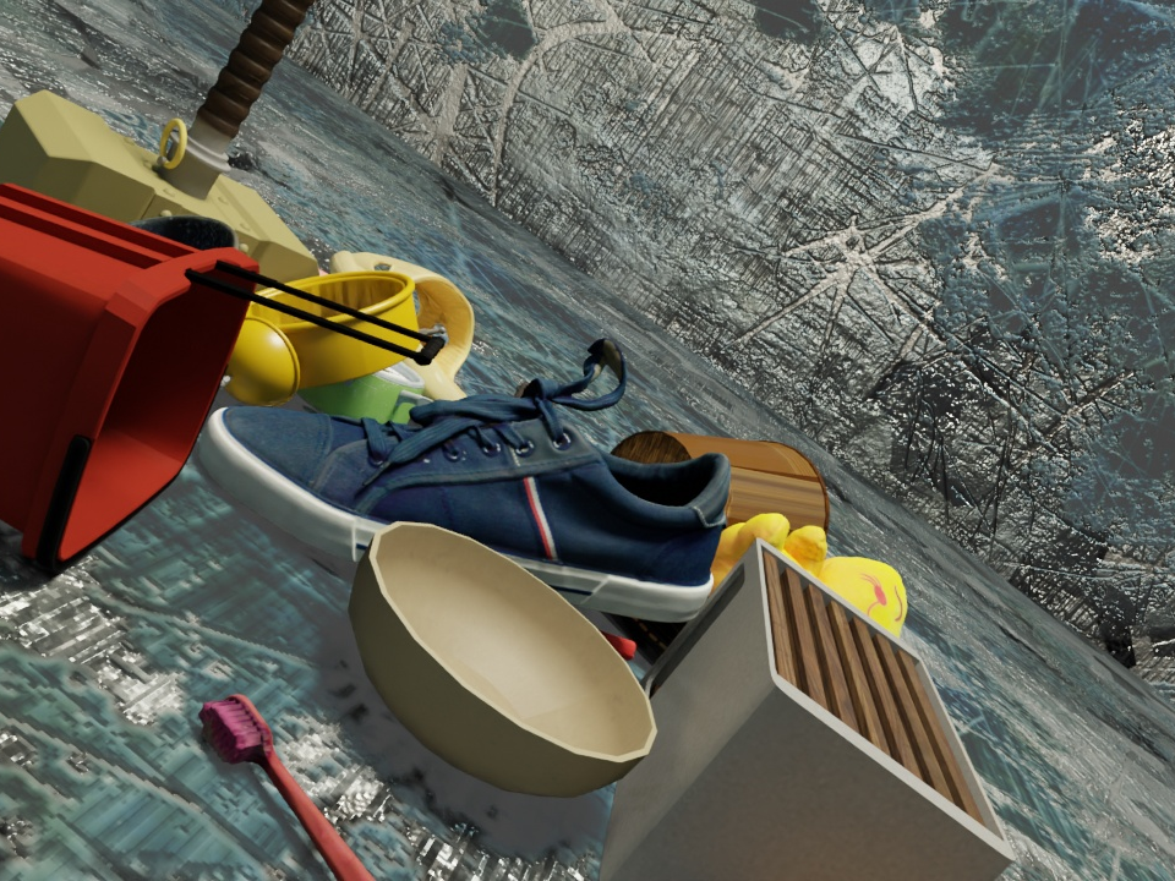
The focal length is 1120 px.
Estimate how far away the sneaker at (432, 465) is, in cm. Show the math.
Edges: (207, 418), (729, 495)
Physical span parallel to the image plane ≈ 28.4 cm
Span in pixels = √((729 − 207)² + (495 − 418)²) = 528 px
Distance from the camera = focal length × physical span ÷ span in pixels = 1120 × 28.4 ÷ 528 = 60.2 cm
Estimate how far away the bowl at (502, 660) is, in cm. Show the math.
Edges: (358, 563), (640, 763)
Physical span parallel to the image plane ≈ 15.4 cm
Span in pixels = √((640 − 358)² + (763 − 563)²) = 346 px
Distance from the camera = focal length × physical span ÷ span in pixels = 1120 × 15.4 ÷ 346 = 49.8 cm
